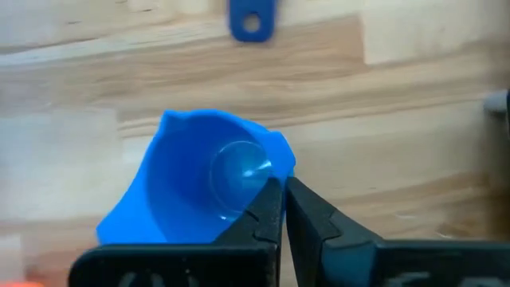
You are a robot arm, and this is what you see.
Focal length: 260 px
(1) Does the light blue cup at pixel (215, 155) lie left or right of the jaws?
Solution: left
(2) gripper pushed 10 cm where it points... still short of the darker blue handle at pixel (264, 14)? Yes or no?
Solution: no
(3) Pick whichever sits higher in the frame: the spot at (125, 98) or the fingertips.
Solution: the spot at (125, 98)
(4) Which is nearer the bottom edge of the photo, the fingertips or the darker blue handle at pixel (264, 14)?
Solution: the fingertips
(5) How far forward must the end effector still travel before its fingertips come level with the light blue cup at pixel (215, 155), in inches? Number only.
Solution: 1.5
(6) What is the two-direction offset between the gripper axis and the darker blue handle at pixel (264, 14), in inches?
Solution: left by 0.3 and up by 2.9
